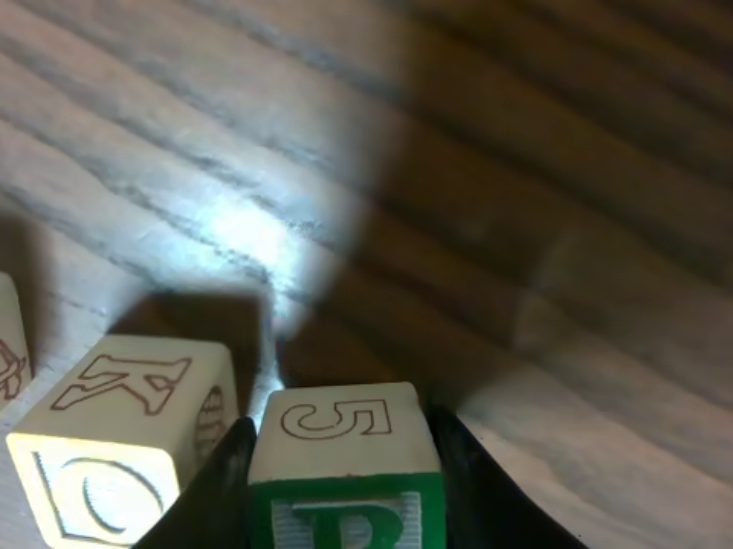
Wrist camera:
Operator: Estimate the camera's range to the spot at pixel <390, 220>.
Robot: 0.087 m
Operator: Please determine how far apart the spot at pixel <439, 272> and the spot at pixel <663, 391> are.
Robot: 0.049 m
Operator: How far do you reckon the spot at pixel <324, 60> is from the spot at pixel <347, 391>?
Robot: 0.061 m
